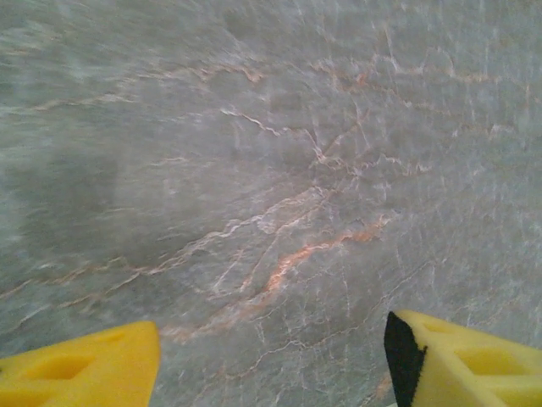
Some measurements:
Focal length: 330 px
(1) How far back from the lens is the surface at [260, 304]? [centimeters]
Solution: 16.2 centimeters
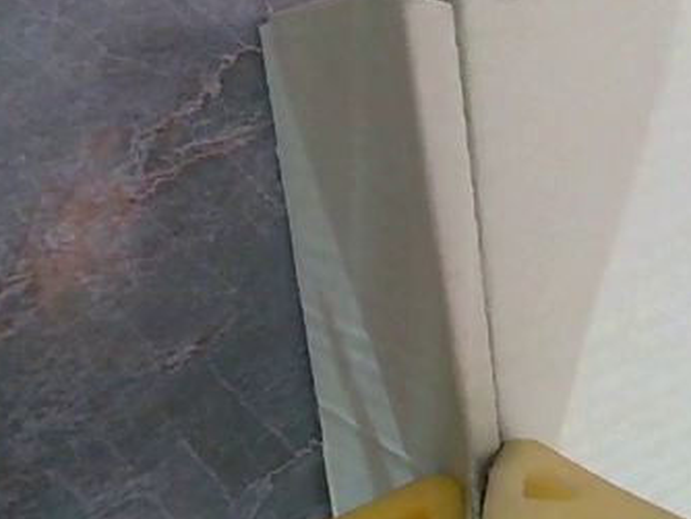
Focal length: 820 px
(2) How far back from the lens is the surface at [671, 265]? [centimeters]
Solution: 10.4 centimeters
